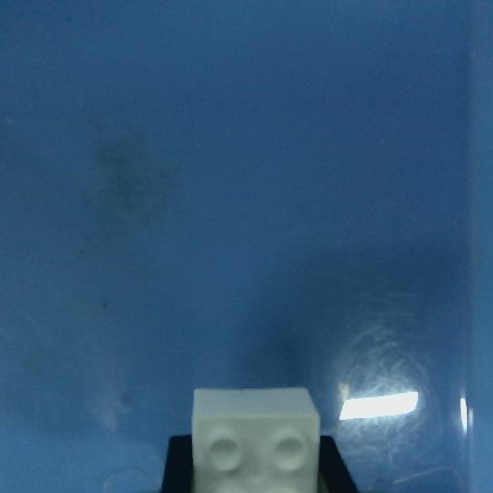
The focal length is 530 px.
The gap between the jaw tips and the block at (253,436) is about 28 millimetres.
